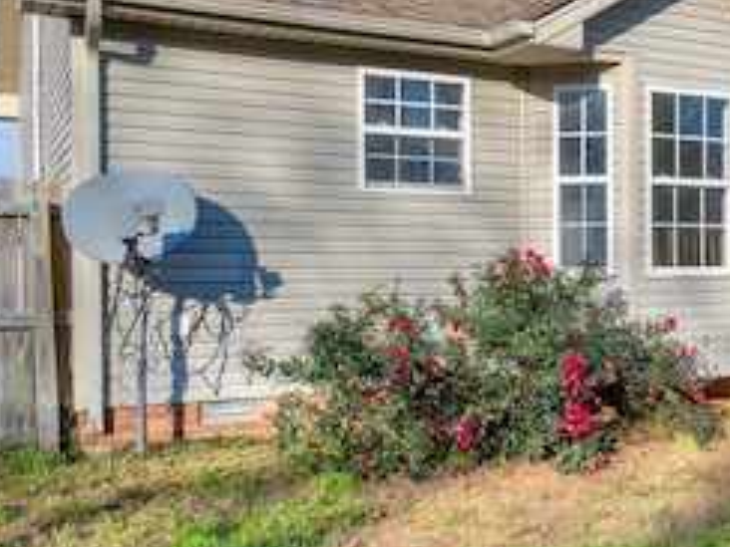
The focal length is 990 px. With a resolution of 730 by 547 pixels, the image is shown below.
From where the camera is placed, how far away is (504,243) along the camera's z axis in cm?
870

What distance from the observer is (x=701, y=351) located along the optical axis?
8691mm

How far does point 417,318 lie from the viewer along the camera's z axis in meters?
7.30

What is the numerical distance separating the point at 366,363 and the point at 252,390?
160 centimetres

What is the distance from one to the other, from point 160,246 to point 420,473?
94.8 inches

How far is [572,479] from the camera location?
6364 millimetres

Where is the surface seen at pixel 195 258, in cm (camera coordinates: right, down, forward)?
(-120, -11, 795)

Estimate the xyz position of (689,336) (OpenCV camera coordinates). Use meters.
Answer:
(2.94, 0.58, 8.66)

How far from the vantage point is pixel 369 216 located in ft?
27.4

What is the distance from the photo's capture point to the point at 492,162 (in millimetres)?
8686

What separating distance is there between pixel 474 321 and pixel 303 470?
1.53 meters

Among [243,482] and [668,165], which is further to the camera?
[668,165]

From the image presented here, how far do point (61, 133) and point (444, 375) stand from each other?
4.24m

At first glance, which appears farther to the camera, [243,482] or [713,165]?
[713,165]

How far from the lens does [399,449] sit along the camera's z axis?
260 inches

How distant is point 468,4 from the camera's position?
8701 mm

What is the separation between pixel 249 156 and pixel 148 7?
50.4 inches

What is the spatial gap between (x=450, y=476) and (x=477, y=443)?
11.8 inches

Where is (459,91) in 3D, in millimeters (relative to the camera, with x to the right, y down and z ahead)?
(830, -1585, 8631)

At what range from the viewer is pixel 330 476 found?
21.9 feet

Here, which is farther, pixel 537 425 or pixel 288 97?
pixel 288 97
